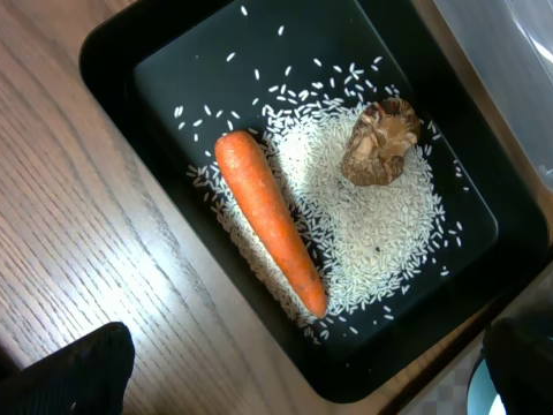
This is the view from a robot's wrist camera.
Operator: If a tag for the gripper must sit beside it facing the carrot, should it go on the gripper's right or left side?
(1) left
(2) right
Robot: 1
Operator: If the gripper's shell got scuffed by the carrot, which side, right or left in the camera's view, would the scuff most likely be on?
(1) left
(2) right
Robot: 1
